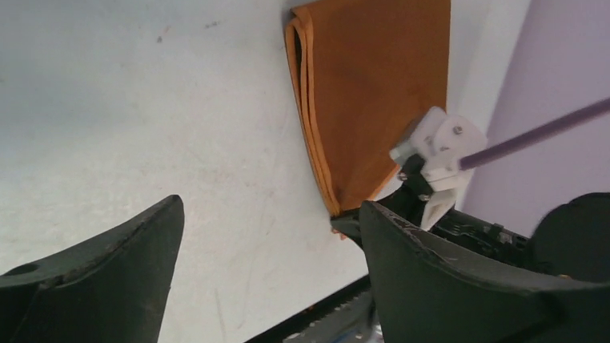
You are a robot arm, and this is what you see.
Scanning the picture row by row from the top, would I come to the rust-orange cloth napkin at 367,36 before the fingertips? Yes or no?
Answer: Yes.
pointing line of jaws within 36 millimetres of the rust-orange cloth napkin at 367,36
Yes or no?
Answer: no
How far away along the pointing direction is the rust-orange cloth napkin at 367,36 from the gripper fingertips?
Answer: Around 194 millimetres forward.
